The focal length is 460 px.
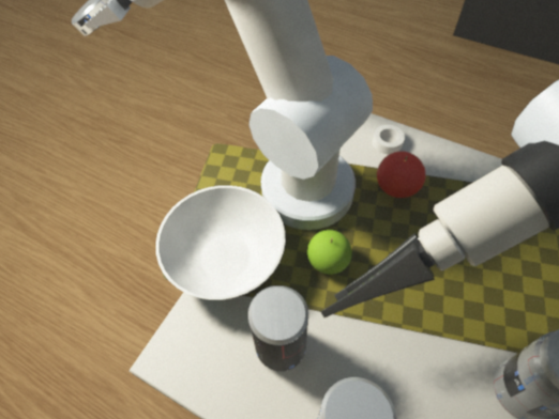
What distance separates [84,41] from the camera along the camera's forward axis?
232.2 cm

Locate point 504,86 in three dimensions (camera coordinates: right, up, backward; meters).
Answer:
(1.006, 0.553, -2.067)

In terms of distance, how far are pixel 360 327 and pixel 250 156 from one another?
13.08 inches

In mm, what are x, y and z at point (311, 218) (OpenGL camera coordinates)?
(45, -13, -667)

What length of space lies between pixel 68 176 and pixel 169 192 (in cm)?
44.2

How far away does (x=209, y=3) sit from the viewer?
2.470 metres

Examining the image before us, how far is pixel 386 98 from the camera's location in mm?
2041

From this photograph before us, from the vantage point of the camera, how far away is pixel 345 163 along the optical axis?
2.354 feet

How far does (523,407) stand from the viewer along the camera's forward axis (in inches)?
20.45

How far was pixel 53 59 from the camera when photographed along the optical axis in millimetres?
2250

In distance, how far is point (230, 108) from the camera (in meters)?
2.033

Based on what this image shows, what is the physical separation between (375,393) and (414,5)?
94.24 inches

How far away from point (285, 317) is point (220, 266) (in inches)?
7.47

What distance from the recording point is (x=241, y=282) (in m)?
0.641

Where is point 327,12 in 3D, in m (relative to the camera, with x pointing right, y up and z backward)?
(0.251, 1.044, -2.398)

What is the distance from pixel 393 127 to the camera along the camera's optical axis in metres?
0.778

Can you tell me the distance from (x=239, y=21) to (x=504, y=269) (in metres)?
0.488

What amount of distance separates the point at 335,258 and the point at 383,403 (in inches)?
7.86
